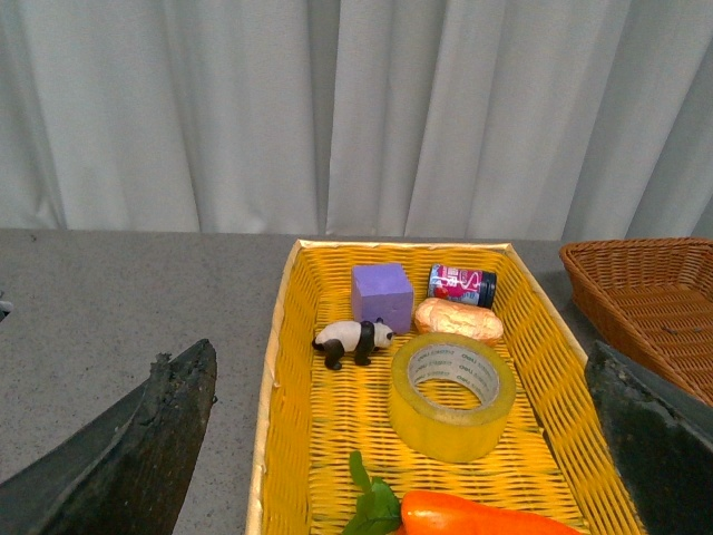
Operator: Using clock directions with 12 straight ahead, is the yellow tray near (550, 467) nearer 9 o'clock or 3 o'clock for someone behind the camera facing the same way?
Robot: 3 o'clock.
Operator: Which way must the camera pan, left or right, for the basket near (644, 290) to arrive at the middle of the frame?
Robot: Right.
